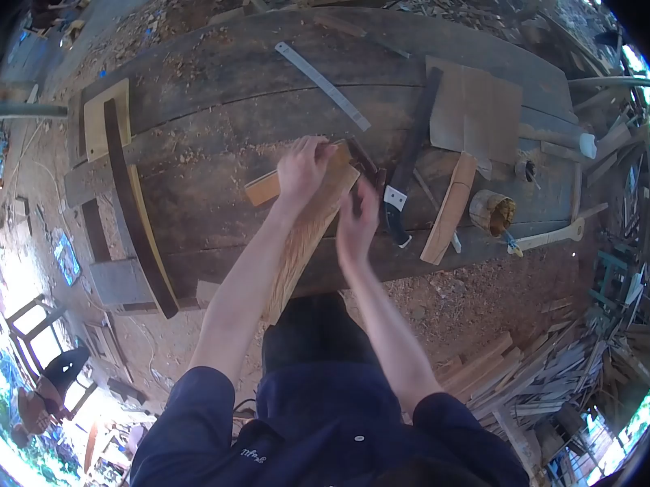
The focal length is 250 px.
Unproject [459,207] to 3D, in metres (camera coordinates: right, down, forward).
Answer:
(0.380, -0.105, 0.631)

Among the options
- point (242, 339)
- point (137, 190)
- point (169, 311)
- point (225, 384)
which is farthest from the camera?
point (169, 311)

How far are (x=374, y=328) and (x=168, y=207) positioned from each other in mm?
580

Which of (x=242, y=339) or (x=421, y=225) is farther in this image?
(x=421, y=225)

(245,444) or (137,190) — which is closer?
(245,444)

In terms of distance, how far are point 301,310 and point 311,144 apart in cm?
45.5

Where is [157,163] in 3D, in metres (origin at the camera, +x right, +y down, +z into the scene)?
(-0.436, -0.216, 0.527)

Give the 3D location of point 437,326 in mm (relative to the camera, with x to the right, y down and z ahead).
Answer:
(833, 601, 1628)

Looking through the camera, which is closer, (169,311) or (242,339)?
(242,339)

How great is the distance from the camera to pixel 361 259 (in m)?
0.447

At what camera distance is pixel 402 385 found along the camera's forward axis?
1.307 feet

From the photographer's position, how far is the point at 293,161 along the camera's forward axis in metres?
0.443

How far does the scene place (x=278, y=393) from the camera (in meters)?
0.473

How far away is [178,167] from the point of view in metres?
0.539

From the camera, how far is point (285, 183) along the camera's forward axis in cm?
45.0

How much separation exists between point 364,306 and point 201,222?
1.487 feet

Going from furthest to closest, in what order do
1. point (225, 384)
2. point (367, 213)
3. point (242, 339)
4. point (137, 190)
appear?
point (137, 190), point (367, 213), point (242, 339), point (225, 384)

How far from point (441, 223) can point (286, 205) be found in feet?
1.480

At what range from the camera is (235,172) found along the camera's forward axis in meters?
0.565

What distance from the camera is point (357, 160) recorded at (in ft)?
1.929

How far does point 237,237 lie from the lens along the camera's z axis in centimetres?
61.3

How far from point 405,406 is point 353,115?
0.655 m

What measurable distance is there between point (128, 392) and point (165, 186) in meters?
2.261
